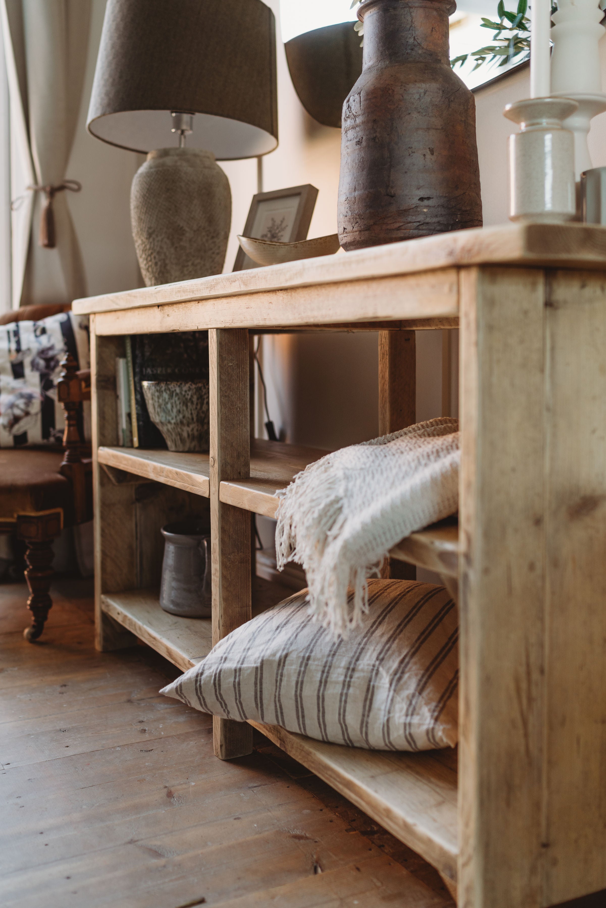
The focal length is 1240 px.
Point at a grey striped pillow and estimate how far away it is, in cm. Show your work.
Position in the image: (341, 673)
Opposite edges: (161, 692), (458, 664)
Size in pixels = √((458 - 161)² + (692 - 664)²) = 298 px
Physical size ≈ 44.9 cm
Distance = focal length × physical size / size in pixels = 1240 × 44.9 / 298 = 186.8 cm
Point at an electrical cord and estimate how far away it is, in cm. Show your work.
Position in the image: (264, 388)
Opposite edges: (257, 338), (272, 440)
Size in pixels = √((272 - 257)² + (440 - 338)²) = 103 px
Physical size ≈ 26.2 cm
Distance = focal length × physical size / size in pixels = 1240 × 26.2 / 103 = 315.4 cm
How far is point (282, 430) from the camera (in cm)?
314.6
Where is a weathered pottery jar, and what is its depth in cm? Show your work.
Position in the image: (186, 569)
Opposite edges: (186, 520), (187, 617)
Size in pixels = √((187 - 186)² + (617 - 520)²) = 97 px
Physical size ≈ 19.5 cm
Distance = focal length × physical size / size in pixels = 1240 × 19.5 / 97 = 249.3 cm
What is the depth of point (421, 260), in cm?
159.6
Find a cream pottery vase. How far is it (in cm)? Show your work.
Position in the image: (180, 215)
Opposite edges: (178, 279), (182, 148)
Size in pixels = √((182 - 178)² + (279 - 148)²) = 131 px
Physical size ≈ 28.6 cm
Distance = focal length × physical size / size in pixels = 1240 × 28.6 / 131 = 270.7 cm
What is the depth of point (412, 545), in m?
1.67
